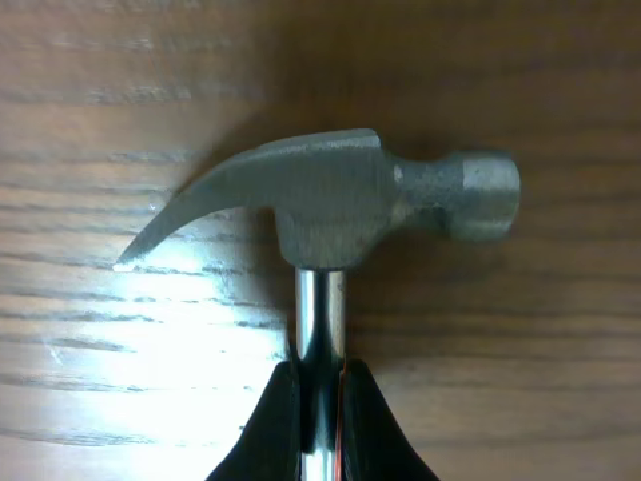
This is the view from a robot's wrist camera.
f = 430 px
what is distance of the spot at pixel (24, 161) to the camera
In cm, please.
8.6 cm
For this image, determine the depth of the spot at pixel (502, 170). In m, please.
0.083 m
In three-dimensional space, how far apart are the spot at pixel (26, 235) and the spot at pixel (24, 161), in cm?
1.6 cm
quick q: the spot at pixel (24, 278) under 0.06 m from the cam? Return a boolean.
false
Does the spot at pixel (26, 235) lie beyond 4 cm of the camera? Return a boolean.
true
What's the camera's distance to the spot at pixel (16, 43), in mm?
79 mm
